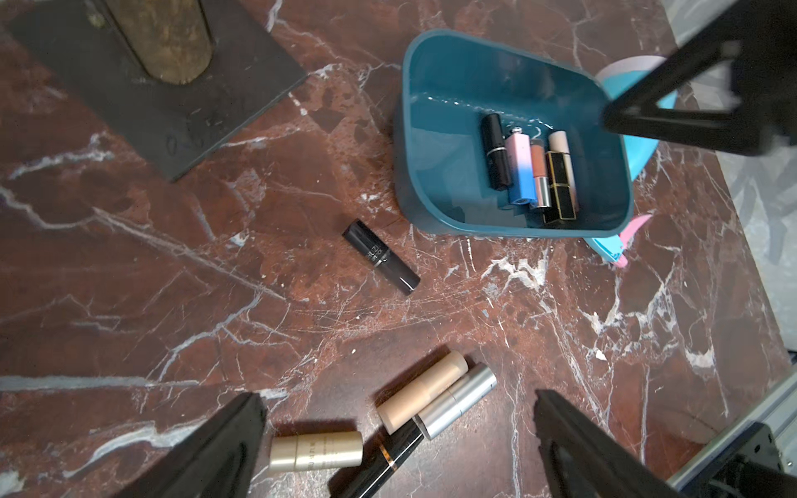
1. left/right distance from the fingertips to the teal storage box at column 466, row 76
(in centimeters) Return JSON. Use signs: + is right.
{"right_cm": 7.0}
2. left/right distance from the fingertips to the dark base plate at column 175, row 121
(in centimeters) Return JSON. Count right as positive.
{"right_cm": -17.0}
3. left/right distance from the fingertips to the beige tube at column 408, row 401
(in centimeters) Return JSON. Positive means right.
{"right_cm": 0.9}
